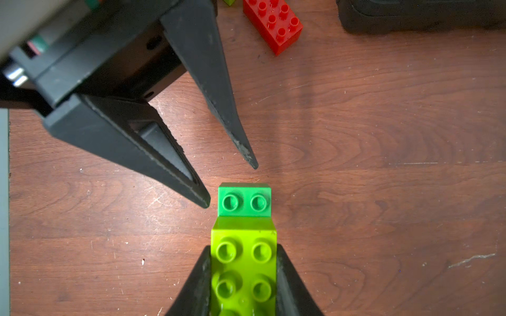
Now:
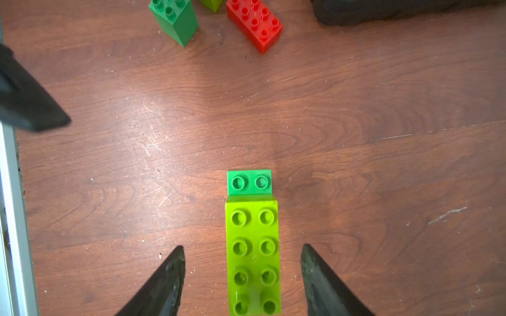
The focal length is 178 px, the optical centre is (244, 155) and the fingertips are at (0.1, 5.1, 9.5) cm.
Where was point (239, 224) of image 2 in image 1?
[227, 259]
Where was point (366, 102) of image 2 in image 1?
[389, 121]
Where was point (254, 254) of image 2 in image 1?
[245, 296]
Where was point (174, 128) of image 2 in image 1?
[173, 125]
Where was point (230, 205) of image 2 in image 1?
[218, 232]
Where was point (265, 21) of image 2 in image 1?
[283, 19]
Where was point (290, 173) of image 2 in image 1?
[294, 190]
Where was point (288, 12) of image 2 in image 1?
[310, 13]
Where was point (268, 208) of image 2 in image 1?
[265, 240]
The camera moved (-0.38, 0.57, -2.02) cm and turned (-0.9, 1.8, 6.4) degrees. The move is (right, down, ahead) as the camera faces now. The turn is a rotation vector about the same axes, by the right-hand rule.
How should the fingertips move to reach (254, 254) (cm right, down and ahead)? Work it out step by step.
Match in image 1: (245, 296)
Lens distortion: small
Corrected for the turn = (245, 296) rotated by (0.9, -1.8, -6.4) degrees = (255, 291)
Parallax in y = 291 − 254 = 37 px
Pixels from centre = 291 − 155 = 136 px
Depth = (focal length × move down − pixels from centre × move ahead) / parallax = (178 × 0.57 − 136 × (-2.02)) / 37 = (101.46 − (-274.72)) / 37 = 376.18 / 37 = 10.2 cm
Right of the camera ≈ 0.6 cm
Down from the camera ≈ 5.3 cm
Offset = (right, down, depth) − fingertips = (0.6, 5.3, 10.2) − (0.1, 5.1, 9.5) = (0.5, 0.2, 0.7) cm
Between the fingers? yes
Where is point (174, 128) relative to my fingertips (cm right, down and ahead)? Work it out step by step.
Match in image 1: (173, 125)
Lens distortion: small
Corrected for the turn = (173, 125) rotated by (0.9, -1.8, -6.4) degrees = (163, 130)
Parallax in x = 163 − 174 = -11 px
Pixels from centre = 163 − 244 = -81 px
Depth = (focal length × move right − pixels from centre × move ahead) / parallax = (178 × (-0.38) − (-81) × (-2.02)) / (-11) = (-67.64 − 163.62) / (-11) = -231.26 / (-11) = 21.0 cm
Right of the camera ≈ -8.3 cm
Down from the camera ≈ -2.9 cm
Offset = (right, down, depth) − fingertips = (-8.3, -2.9, 21.0) − (0.1, 5.1, 9.5) = (-8.4, -8.0, 11.5) cm
Between the fingers? no
